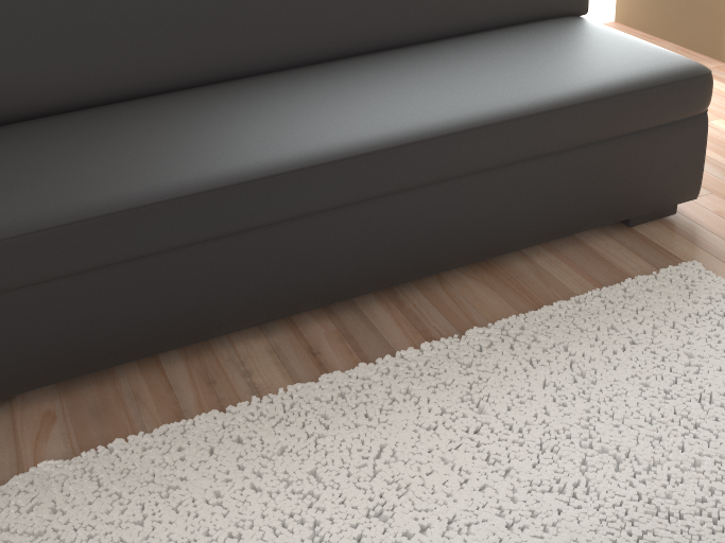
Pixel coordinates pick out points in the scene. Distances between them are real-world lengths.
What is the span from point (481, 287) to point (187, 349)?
2.52 feet

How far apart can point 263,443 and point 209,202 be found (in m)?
0.52

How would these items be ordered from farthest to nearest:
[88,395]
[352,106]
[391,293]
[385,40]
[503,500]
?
[385,40]
[391,293]
[352,106]
[88,395]
[503,500]

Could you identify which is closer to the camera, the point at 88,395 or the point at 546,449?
the point at 546,449

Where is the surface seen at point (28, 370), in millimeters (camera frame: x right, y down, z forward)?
(-729, 215, 2053)

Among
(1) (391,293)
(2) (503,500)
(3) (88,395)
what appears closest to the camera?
(2) (503,500)

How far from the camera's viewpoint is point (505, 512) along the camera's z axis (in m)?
1.79

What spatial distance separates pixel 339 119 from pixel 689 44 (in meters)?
2.30

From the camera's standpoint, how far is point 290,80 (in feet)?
8.18

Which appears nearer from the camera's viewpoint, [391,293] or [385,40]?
[391,293]

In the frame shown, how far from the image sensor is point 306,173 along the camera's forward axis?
2.09 m

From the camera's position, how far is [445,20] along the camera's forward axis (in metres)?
2.72

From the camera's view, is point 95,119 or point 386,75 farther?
point 386,75

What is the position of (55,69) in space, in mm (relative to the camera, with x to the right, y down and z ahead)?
(-789, -516, 2328)

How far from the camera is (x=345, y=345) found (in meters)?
2.28

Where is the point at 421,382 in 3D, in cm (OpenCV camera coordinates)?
(13, 24, 210)

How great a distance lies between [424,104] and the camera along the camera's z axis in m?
2.31

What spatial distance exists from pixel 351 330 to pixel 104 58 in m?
0.95

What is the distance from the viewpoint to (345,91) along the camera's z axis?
240cm

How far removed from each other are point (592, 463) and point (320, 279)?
2.47ft

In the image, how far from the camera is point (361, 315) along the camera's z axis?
2.38 m

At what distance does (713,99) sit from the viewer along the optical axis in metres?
3.48

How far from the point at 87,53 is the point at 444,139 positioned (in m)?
0.95
